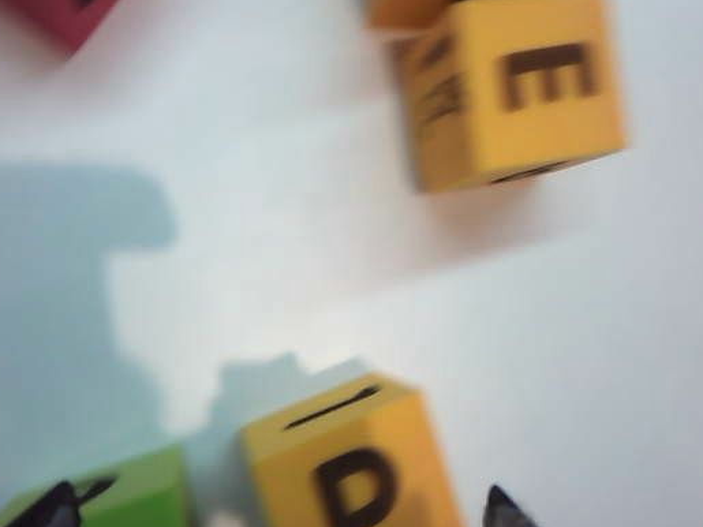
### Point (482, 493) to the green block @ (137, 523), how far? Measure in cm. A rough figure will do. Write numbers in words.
Thirteen centimetres

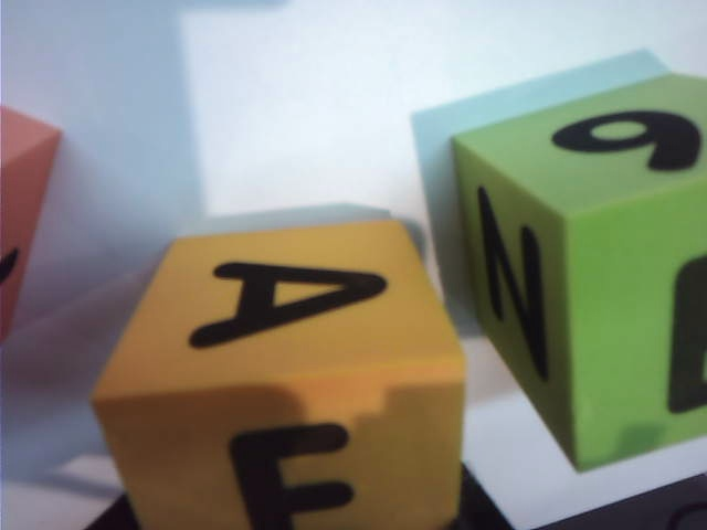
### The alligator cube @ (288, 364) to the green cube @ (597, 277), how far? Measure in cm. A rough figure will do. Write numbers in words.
Four centimetres

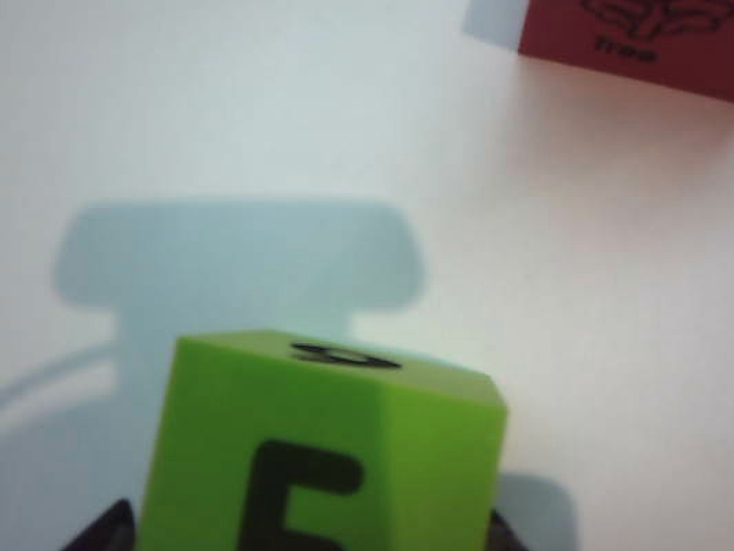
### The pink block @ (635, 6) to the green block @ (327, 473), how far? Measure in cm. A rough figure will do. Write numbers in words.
Nine centimetres

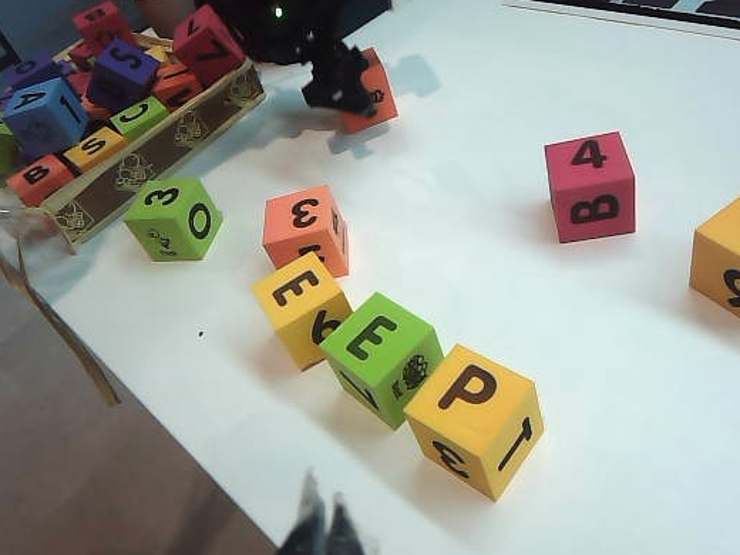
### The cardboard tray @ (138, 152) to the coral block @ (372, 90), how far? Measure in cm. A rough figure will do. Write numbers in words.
Twenty-four centimetres

